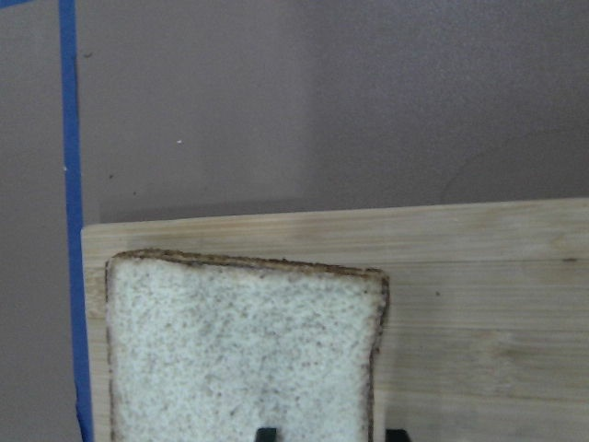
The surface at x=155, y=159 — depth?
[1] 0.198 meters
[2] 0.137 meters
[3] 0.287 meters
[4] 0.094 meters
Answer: 1
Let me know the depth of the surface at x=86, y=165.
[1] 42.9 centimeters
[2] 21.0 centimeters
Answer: 2
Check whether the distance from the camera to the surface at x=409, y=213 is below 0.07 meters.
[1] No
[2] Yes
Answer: 1
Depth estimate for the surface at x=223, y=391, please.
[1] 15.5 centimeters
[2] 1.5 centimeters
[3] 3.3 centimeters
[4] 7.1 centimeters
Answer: 1
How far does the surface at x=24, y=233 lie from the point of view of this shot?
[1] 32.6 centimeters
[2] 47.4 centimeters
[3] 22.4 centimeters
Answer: 3
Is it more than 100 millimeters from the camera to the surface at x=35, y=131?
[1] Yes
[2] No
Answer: 1
